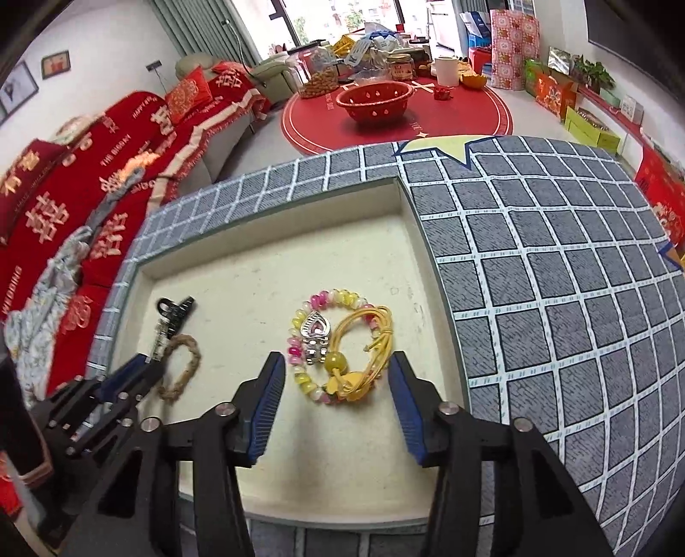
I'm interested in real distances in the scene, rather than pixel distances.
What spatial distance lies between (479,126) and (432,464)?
0.622m

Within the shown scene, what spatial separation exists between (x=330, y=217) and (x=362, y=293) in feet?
0.231

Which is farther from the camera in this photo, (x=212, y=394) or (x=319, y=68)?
(x=319, y=68)

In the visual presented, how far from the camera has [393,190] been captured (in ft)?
0.603

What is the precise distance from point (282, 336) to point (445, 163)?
0.219 meters

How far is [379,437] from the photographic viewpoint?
0.420 ft

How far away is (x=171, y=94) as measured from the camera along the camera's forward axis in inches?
49.78

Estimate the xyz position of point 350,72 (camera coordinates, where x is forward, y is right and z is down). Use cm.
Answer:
(74.0, 5.7, -83.3)

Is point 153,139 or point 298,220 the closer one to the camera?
point 298,220

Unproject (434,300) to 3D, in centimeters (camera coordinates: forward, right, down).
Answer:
(14.3, 5.7, 0.4)

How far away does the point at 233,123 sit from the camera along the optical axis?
1.355 metres

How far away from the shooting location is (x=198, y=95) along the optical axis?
4.196ft

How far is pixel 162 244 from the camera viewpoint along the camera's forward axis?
305 mm

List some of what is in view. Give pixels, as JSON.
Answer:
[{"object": "yellow cord bracelet", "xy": [367, 338]}]

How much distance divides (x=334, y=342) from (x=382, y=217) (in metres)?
0.106

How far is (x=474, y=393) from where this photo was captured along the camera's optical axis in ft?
0.413

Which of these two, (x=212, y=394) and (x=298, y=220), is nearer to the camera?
(x=212, y=394)

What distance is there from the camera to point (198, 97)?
128.5cm
